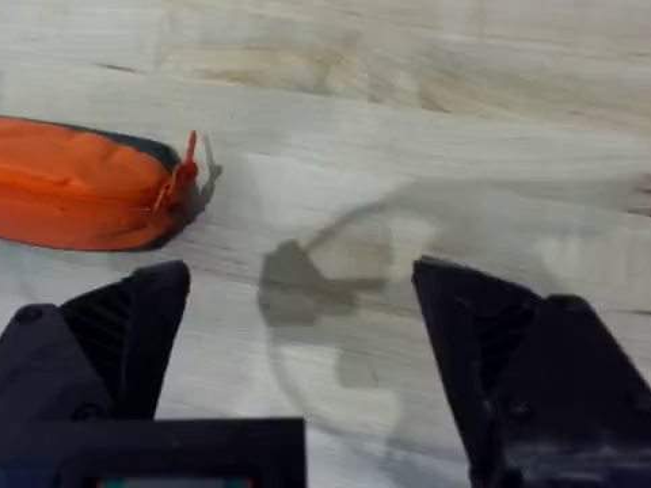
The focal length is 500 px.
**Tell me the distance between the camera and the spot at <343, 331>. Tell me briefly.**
About 33.7 cm.

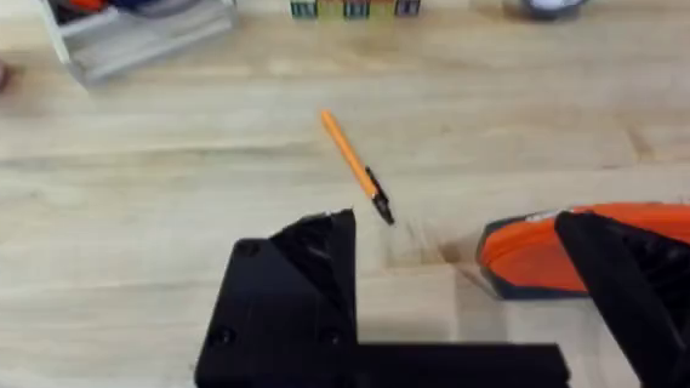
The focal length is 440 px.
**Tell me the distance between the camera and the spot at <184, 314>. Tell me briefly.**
About 40.2 cm.

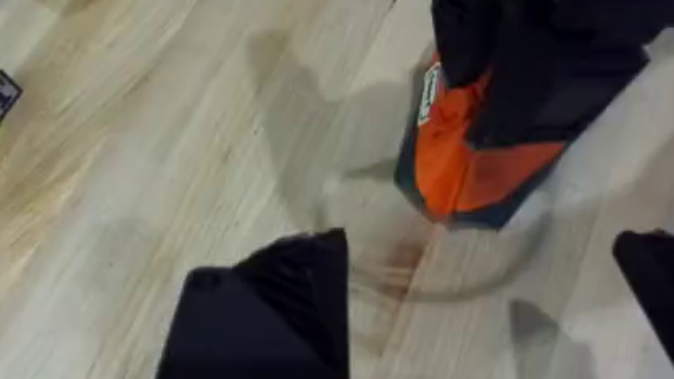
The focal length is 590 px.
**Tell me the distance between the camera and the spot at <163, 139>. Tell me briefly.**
About 40.4 cm.

